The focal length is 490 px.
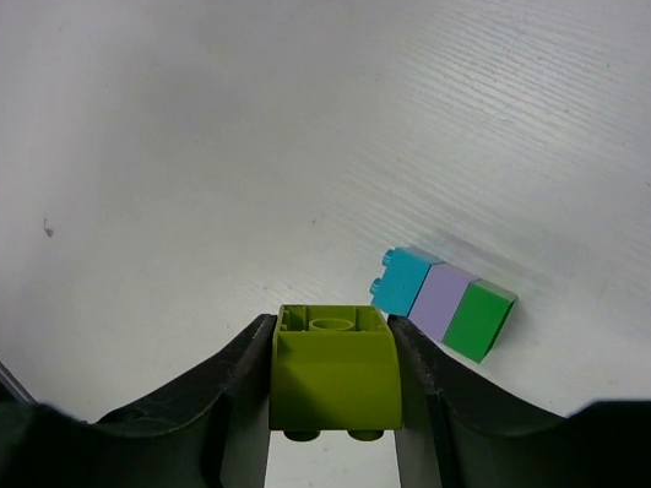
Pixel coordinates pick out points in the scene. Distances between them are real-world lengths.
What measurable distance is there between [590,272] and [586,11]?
120mm

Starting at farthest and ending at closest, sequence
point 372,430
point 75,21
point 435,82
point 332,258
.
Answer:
1. point 75,21
2. point 332,258
3. point 435,82
4. point 372,430

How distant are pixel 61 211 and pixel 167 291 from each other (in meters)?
0.130

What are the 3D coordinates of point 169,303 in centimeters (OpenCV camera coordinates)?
(-10.9, 4.2, 33.9)

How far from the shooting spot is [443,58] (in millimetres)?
251

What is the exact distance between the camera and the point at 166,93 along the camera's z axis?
1.117 feet

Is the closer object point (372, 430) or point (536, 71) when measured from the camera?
point (372, 430)

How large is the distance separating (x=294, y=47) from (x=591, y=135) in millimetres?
172

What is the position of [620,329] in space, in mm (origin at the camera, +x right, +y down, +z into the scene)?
(133, 38, 213)

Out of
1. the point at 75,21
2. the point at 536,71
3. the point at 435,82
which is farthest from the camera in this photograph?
the point at 75,21

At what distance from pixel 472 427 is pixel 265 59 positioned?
28.4 cm

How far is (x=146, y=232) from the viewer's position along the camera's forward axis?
0.349 metres

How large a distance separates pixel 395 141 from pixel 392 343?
0.546 ft

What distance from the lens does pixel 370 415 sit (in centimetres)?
10.9

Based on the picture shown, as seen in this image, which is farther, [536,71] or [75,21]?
[75,21]

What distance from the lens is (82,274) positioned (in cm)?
38.1

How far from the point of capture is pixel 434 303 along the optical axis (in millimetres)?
222

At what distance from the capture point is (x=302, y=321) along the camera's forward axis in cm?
14.5

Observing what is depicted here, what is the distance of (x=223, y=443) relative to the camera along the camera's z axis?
7.8 cm

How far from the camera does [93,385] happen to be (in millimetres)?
376

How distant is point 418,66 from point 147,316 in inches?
9.75

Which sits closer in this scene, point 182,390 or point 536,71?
point 182,390

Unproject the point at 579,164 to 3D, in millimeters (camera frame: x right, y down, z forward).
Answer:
(117, -37, 222)
